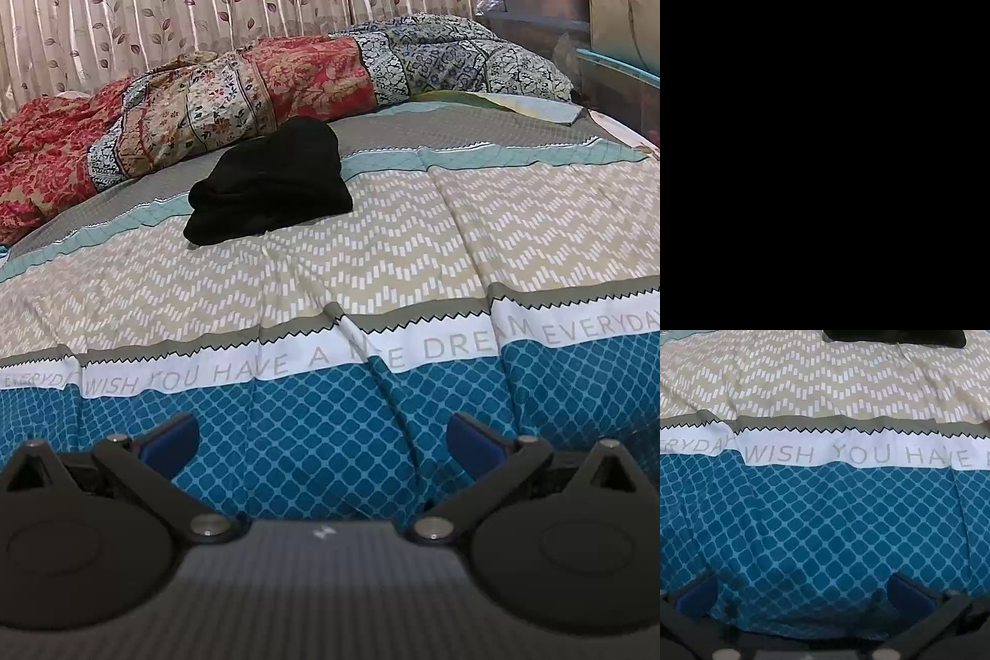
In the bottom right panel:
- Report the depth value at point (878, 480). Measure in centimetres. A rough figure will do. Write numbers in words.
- Twenty-one centimetres.
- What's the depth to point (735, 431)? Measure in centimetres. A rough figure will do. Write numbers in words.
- Twenty-five centimetres.
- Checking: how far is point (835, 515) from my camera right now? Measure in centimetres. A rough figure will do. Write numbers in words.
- Nineteen centimetres.
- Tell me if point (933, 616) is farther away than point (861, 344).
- No.
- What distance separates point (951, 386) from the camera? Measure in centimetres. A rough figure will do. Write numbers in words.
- Twenty-six centimetres.
